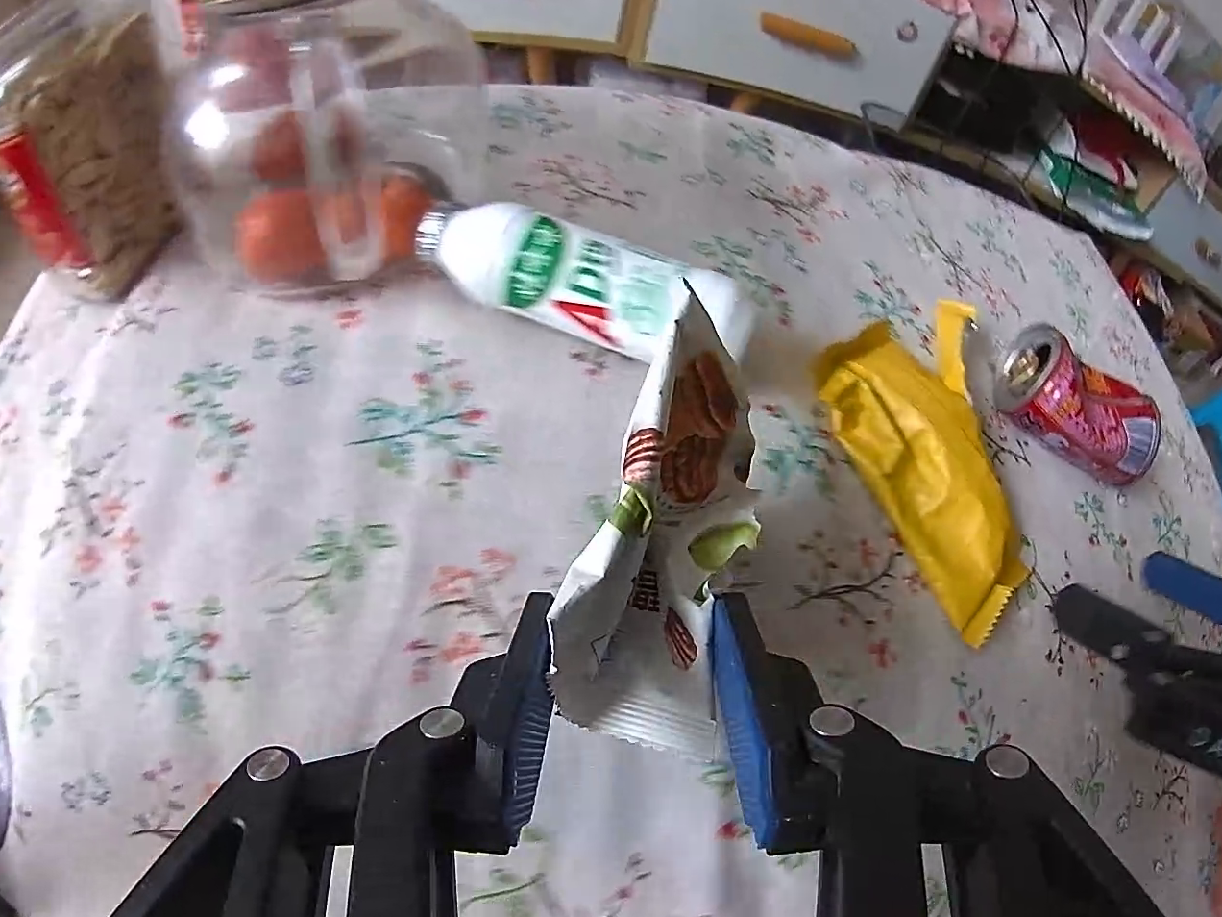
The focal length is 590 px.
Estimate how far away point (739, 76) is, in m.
0.631
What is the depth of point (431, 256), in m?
0.195
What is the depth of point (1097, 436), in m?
0.208
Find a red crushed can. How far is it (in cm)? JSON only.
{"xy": [1087, 416], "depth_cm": 20.8}
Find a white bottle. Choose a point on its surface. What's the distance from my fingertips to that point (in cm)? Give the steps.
Where the fingertips would meet: pixel (641, 608), depth ≈ 13.1 cm
White bottle: pixel (570, 278), depth ≈ 17.9 cm
Forward = object depth - fingertip depth = 17.9 - 13.1 = 4.8 cm
Right of the fingertips ≈ -2.3 cm
Down from the fingertips ≈ -9.1 cm
Total distance = √(forward² + right² + down²) = √(4.8² + (-2.3)² + (-9.1)²) = 10.5 cm
